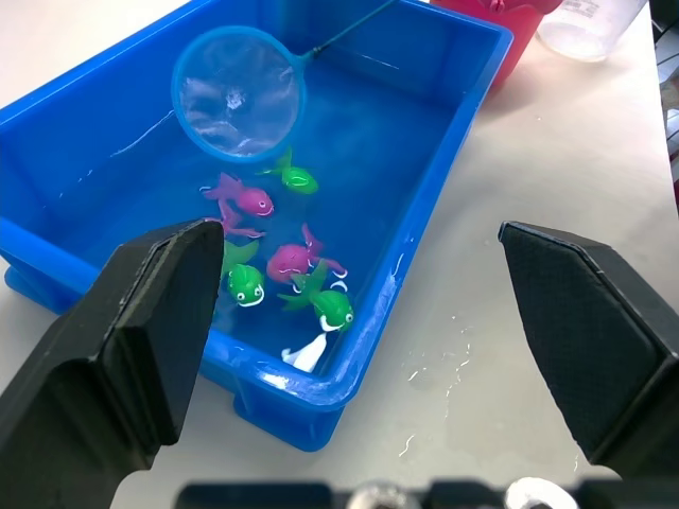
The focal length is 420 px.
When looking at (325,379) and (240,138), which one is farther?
(240,138)

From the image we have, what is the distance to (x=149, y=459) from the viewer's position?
66 millimetres

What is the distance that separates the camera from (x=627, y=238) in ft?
1.075

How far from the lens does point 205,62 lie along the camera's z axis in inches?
8.68

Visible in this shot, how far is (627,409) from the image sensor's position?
62 mm

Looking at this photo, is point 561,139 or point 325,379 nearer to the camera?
point 325,379

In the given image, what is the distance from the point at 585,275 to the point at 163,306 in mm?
68

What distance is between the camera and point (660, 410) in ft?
0.190

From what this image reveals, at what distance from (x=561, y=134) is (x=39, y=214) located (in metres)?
0.432

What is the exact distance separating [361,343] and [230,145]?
14.2 centimetres

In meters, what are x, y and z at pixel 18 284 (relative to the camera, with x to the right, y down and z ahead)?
(-0.157, 0.016, 0.202)

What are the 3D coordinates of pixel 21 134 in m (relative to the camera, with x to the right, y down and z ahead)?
(-0.144, -0.054, 0.188)

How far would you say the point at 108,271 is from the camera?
66 millimetres

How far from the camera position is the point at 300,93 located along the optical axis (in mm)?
232

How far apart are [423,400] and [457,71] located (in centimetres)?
24.9

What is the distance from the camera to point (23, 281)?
0.196 m

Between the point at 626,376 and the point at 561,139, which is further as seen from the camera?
the point at 561,139

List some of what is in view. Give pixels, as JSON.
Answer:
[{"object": "tub", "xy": [446, 126]}]
